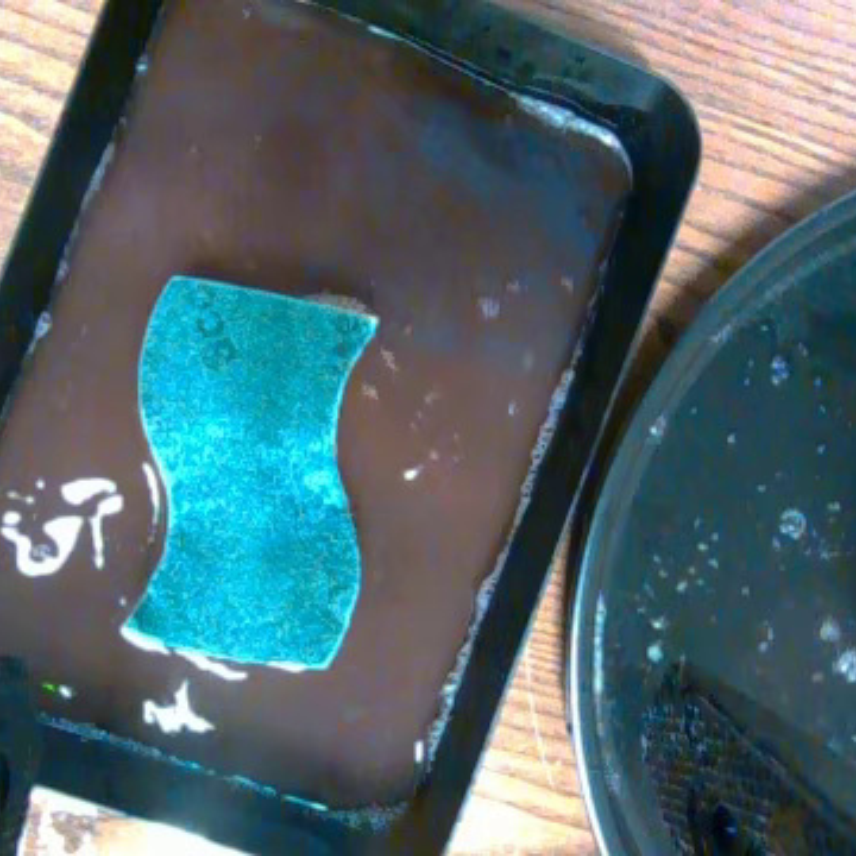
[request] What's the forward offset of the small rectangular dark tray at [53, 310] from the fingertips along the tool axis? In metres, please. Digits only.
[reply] 0.175
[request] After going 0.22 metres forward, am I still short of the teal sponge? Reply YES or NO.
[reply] NO.
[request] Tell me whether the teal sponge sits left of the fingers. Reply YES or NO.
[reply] YES.
